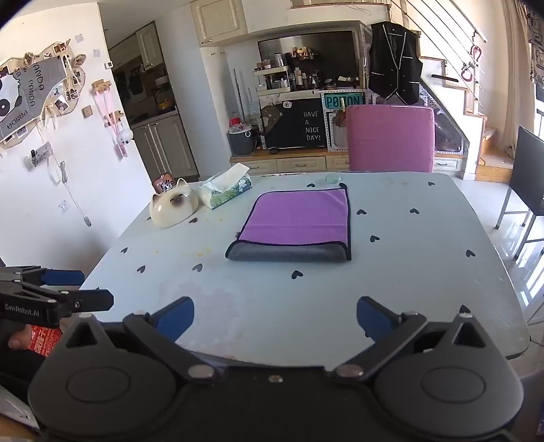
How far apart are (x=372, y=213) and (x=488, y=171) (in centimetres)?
230.8

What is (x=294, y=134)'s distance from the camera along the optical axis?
229.0 cm

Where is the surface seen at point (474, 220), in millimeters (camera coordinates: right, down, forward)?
(562, -44, 558)

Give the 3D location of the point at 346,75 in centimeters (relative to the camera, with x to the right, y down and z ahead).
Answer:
(67.9, -157.4, 206.1)

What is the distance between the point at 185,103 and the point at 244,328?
2.447 metres

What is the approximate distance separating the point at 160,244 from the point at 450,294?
77.9 centimetres

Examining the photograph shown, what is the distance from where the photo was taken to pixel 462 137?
1768 millimetres

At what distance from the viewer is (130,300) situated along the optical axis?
561 mm

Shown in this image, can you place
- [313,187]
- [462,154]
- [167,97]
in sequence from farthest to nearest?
[167,97] > [462,154] > [313,187]

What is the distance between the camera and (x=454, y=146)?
1862 millimetres

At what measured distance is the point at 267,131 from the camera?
234.2 cm

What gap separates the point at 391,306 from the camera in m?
0.436

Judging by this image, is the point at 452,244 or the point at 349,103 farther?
the point at 349,103

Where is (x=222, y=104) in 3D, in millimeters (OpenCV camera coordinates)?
(-554, -1342, 2301)

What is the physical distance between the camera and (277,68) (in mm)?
1911

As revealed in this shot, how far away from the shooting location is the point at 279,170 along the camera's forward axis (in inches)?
98.09

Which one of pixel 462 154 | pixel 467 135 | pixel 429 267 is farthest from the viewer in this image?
pixel 462 154

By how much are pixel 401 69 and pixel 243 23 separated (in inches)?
53.46

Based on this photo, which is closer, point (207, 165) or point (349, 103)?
point (349, 103)

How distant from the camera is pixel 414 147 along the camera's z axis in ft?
5.832

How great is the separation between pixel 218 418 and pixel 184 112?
107.47 inches

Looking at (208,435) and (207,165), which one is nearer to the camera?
(208,435)

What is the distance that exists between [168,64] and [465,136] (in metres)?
2.943
